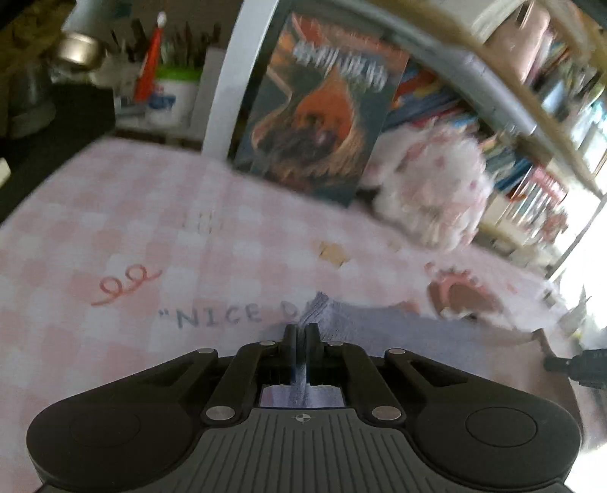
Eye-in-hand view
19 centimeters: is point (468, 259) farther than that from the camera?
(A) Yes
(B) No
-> A
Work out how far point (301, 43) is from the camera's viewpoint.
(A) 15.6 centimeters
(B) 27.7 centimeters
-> B
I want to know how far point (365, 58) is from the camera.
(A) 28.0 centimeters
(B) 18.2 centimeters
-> A
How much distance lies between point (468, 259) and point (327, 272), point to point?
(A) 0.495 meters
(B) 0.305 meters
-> B
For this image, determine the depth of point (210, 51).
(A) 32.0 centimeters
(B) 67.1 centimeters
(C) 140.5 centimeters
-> A
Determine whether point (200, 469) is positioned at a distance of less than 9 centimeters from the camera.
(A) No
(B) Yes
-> B
